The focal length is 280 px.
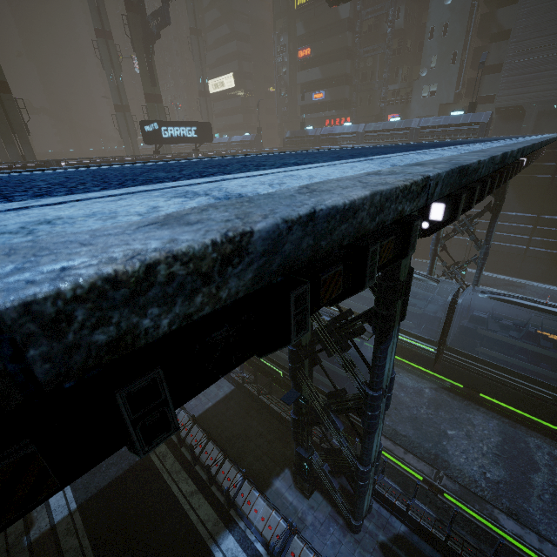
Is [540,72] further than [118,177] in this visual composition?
Yes

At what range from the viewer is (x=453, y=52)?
3316cm

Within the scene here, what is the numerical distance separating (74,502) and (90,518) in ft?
3.56

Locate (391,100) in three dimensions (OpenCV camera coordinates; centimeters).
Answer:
(1624, -2564, 4012)

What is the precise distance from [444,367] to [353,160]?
16.8 m

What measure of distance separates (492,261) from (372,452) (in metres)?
27.1

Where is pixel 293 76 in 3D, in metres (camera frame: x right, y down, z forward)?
(2.61, -34.72, 47.78)

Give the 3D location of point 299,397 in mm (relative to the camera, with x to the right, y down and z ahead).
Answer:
(682, 3799, 8906)

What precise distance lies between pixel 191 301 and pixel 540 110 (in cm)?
4319

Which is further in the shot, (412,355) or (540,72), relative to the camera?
(540,72)

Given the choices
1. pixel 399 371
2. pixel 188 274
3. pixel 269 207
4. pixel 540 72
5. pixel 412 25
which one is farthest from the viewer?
pixel 412 25

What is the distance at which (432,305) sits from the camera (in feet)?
54.3

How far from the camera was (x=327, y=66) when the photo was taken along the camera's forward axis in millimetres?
40656

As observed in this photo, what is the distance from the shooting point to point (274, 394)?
631 inches

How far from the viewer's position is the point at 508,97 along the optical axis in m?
30.2

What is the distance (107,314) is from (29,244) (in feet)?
0.81

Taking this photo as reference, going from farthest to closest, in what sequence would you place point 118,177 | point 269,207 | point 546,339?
point 546,339 → point 118,177 → point 269,207

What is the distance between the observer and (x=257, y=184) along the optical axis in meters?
1.24

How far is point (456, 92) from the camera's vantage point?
3425cm

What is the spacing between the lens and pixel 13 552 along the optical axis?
9648mm

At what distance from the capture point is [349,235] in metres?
0.72

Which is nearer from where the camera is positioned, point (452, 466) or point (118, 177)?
point (118, 177)

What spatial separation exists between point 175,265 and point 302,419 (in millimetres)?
10182
